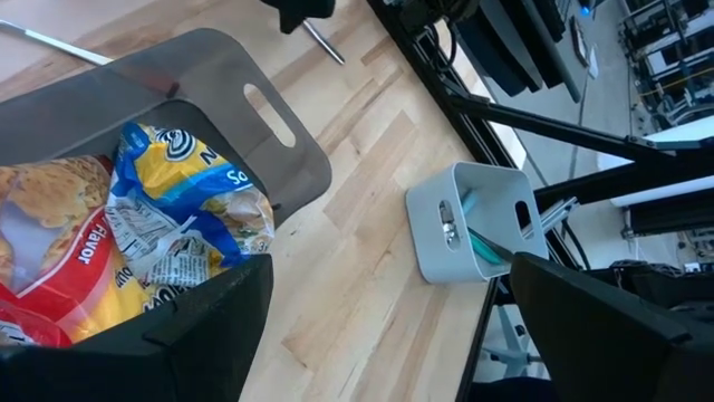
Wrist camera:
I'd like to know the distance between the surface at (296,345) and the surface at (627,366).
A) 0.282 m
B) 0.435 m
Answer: A
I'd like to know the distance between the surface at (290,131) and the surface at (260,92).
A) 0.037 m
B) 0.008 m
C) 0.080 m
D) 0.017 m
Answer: A
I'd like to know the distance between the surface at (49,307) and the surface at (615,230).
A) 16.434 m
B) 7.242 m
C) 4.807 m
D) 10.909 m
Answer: C
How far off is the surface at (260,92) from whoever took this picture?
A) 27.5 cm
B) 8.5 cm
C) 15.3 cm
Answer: A
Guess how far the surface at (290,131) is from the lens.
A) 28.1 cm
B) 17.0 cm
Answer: A
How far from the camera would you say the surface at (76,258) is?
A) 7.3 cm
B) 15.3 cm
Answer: B
